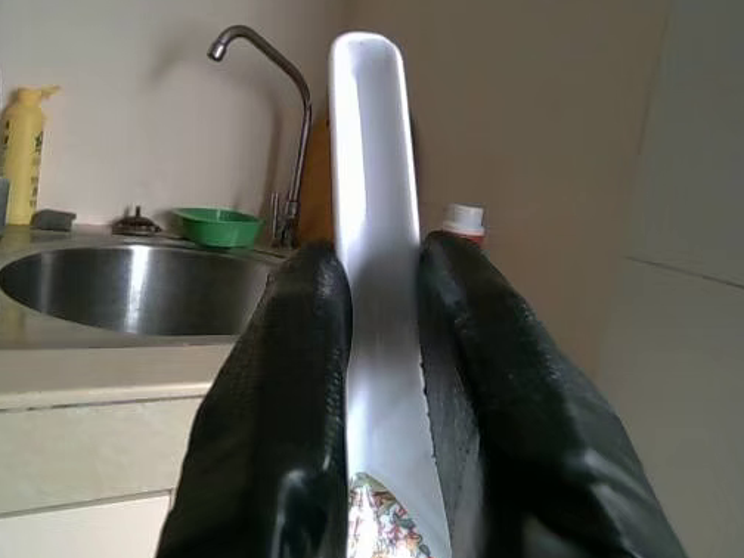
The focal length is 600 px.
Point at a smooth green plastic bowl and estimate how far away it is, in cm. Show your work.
Location: (208, 226)
Edges: (180, 228), (260, 228)
Size in pixels = 260 − 180 = 80 px
Physical size ≈ 12.0 cm
Distance from the camera = focal length × physical size ÷ size in pixels = 600 × 12.0 ÷ 80 = 90.0 cm
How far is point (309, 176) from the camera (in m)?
0.989
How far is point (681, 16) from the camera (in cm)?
52.6
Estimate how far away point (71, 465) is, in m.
0.376
